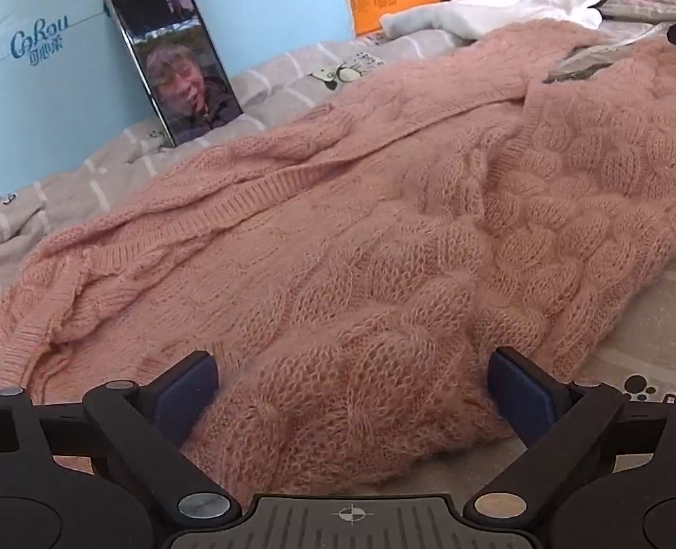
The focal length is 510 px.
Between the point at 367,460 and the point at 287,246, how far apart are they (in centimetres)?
12.0

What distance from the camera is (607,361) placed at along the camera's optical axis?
0.152 meters

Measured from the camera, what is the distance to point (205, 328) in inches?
8.01

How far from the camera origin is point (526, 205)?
20.3cm

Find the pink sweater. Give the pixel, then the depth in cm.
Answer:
(386, 210), 23.0 cm

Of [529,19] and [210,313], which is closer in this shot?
[210,313]

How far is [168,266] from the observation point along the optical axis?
0.237 m

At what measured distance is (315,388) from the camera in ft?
0.465

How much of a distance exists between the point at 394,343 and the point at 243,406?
48 mm

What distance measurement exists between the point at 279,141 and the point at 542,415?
235mm

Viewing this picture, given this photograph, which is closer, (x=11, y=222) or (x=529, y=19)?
(x=11, y=222)

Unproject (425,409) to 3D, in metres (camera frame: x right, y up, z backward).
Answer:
(0.025, -0.039, -0.140)

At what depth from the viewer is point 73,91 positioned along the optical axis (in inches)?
13.72

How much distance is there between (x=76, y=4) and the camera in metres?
0.324

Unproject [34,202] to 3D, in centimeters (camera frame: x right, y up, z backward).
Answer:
(-23.0, 5.0, -33.0)

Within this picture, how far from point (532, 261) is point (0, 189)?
0.371m

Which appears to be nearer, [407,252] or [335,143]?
[407,252]

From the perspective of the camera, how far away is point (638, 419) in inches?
3.15
